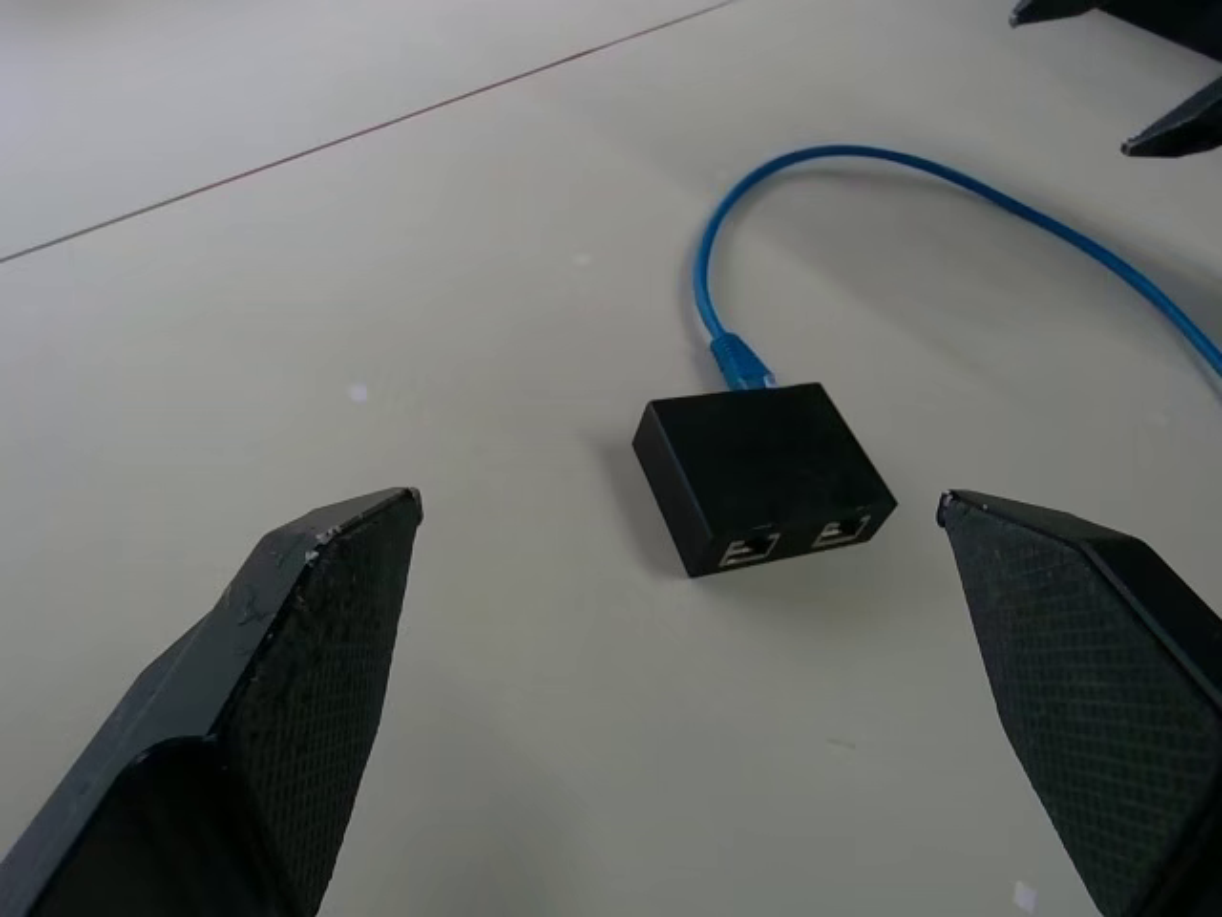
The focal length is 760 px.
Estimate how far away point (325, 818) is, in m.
0.070
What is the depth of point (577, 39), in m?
0.355
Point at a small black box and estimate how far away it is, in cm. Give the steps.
Pixel: (760, 476)
Opposite edges: (655, 493), (861, 450)
Size in the image = √((861 - 655)² + (493 - 450)²) = 210 px
Real size ≈ 5.5 cm
Distance = focal length · real size / size in the image = 760 · 5.5 / 210 = 19.9 cm
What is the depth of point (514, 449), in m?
0.188
